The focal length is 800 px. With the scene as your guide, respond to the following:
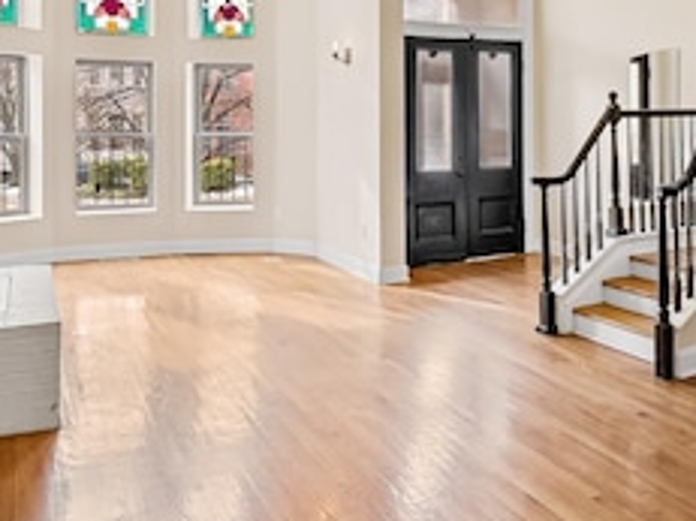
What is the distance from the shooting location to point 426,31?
755cm

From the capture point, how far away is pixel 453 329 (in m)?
5.34

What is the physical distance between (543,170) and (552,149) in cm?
26

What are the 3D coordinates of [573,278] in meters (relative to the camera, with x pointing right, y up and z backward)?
(1.48, -0.12, -5.06)

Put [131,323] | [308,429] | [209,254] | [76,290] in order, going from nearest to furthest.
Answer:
[308,429] < [131,323] < [76,290] < [209,254]

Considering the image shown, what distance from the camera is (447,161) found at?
7.85 meters

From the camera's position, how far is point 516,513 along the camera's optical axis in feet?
9.28

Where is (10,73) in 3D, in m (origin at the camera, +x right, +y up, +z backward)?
(-3.06, 1.83, -8.32)

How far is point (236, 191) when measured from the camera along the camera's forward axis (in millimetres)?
9066

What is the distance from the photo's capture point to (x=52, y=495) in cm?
336

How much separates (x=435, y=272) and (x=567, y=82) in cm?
222

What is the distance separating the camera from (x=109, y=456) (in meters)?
3.68

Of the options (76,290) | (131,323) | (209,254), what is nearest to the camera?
(131,323)

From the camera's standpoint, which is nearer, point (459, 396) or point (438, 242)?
point (459, 396)

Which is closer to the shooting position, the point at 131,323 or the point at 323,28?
the point at 131,323

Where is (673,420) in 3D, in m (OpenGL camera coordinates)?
(1.48, -0.73, -3.52)

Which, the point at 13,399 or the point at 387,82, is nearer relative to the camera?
the point at 13,399

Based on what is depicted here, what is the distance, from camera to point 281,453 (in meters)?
3.54

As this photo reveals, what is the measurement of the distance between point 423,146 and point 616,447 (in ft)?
16.0

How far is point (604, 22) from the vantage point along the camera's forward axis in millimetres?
6774

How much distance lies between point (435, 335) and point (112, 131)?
4.89 m

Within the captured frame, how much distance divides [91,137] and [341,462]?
6.18m

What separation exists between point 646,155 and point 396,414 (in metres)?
3.19
